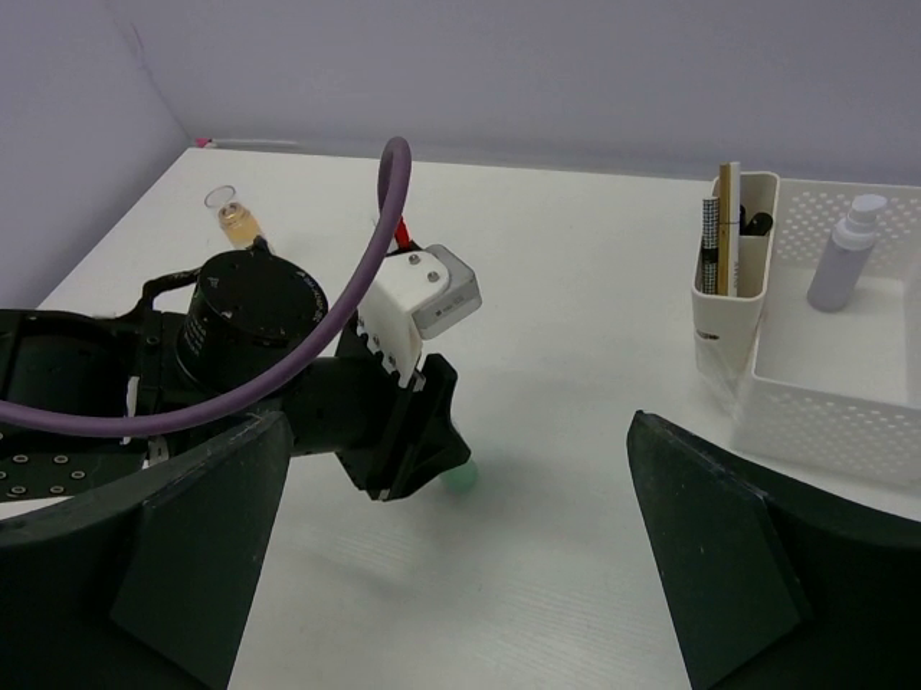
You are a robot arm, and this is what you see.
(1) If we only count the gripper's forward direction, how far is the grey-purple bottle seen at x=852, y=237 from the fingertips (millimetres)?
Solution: Approximately 257 millimetres
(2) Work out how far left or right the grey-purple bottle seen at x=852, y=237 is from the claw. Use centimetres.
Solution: Right: 29.7 centimetres
